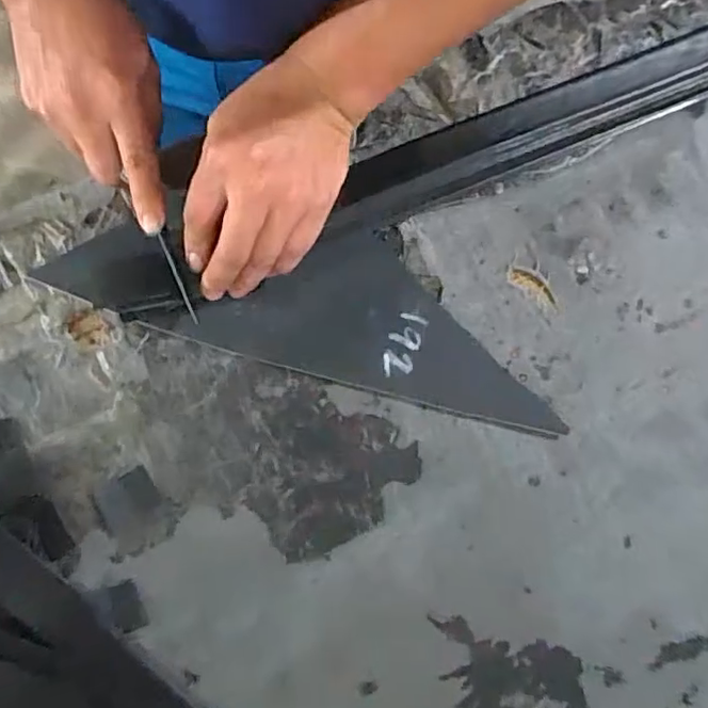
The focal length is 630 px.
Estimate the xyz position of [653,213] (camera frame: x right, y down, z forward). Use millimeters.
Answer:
(209, -98, 439)

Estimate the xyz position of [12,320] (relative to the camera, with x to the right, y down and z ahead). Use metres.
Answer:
(-0.224, -0.022, 0.411)

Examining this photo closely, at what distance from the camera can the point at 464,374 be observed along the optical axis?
413mm

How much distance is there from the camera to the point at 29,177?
1.281m

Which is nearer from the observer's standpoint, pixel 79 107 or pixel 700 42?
pixel 79 107

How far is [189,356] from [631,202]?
1.059 feet

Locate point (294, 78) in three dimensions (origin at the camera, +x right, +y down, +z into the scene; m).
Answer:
(-0.034, -0.158, 0.359)

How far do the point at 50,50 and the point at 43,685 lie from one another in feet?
1.168

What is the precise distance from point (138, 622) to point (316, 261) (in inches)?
9.81

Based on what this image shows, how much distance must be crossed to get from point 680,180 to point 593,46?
11.9cm

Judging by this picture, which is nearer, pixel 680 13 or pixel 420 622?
pixel 420 622

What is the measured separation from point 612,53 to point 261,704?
50.1 cm

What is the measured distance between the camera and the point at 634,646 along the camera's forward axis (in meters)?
0.379

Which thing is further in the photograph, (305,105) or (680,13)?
(680,13)

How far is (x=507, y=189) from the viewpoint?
1.453 ft

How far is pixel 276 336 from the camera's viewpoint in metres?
0.414

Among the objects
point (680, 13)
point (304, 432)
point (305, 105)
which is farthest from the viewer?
point (680, 13)

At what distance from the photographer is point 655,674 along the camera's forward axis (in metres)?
0.375

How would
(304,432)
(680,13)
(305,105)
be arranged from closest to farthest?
(305,105) < (304,432) < (680,13)

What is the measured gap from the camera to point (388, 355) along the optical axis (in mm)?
413

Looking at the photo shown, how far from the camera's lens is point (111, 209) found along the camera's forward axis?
1.396 feet

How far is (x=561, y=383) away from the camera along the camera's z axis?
1.356 feet

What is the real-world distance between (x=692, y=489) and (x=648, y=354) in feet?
0.296
